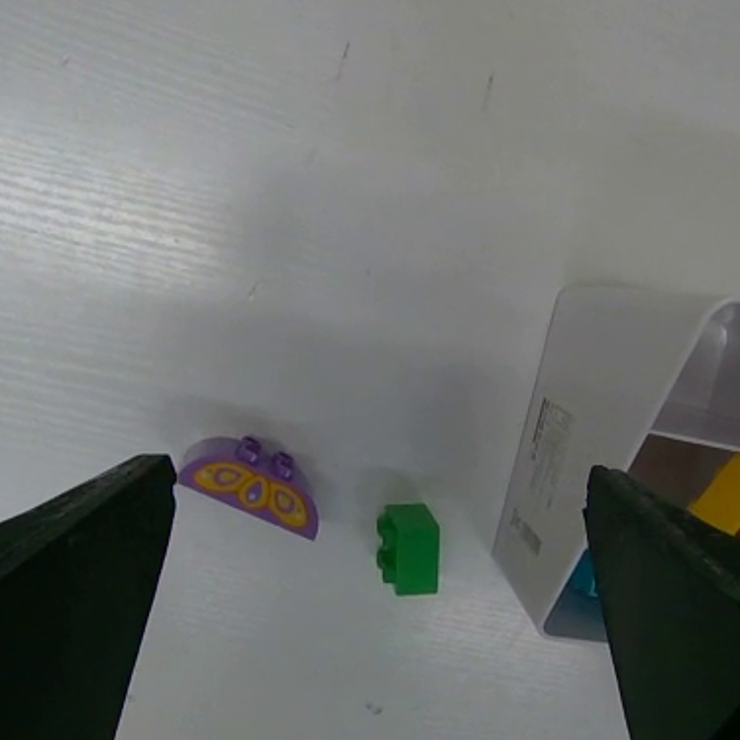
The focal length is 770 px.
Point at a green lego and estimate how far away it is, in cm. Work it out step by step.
Pixel: (409, 556)
Opposite edges: (408, 505), (408, 595)
Apparent size = 595 - 505 = 90 px
Real size ≈ 4.0 cm
Depth = focal length × real size / apparent size = 770 × 4.0 / 90 = 34.2 cm
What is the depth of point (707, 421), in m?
0.367
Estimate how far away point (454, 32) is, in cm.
32.9
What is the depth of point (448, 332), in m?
0.353
